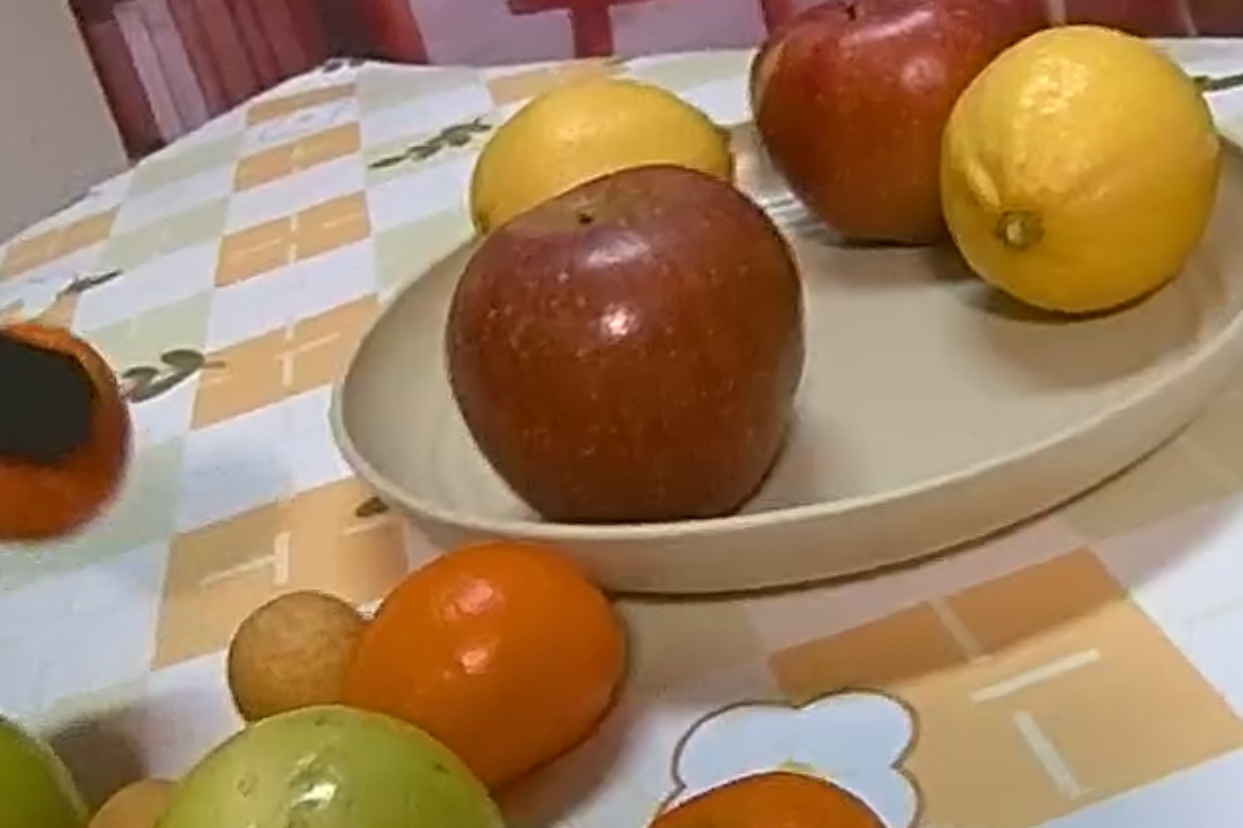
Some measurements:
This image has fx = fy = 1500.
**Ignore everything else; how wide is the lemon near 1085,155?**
0.053 meters

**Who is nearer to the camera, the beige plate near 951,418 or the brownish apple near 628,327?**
The brownish apple

